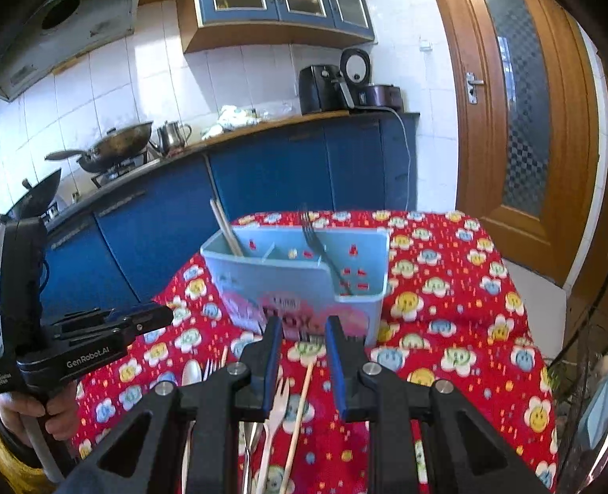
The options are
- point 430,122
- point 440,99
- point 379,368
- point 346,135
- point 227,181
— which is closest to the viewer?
point 379,368

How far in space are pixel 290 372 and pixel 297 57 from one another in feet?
5.220

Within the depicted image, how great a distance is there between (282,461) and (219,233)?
0.251 metres

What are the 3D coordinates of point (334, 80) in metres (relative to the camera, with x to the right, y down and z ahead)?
(0.154, -0.836, 1.002)

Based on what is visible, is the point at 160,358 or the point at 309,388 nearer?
the point at 309,388

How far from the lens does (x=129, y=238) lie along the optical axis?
573 mm

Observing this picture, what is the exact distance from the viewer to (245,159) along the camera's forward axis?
2.389ft

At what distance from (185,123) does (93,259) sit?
78.2 cm

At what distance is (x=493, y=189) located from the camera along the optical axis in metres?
1.013

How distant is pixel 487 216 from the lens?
1.105 m

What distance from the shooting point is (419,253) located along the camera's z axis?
0.355 meters

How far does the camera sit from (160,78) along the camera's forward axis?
0.792m

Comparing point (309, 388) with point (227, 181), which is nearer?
point (309, 388)

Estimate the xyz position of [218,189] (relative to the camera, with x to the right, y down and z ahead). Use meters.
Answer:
(-0.266, -0.181, 0.709)

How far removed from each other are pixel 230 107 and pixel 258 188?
0.340m

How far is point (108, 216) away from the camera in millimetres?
512

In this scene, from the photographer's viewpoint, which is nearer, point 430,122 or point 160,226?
point 160,226

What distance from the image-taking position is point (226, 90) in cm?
102.3

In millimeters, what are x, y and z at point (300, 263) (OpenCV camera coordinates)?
(-3, 14, 204)

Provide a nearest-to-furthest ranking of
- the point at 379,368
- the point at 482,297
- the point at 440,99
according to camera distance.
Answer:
the point at 379,368
the point at 482,297
the point at 440,99

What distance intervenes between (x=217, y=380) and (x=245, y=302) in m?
0.188

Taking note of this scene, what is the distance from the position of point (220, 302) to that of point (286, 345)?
0.497ft

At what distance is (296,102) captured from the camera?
1.281m
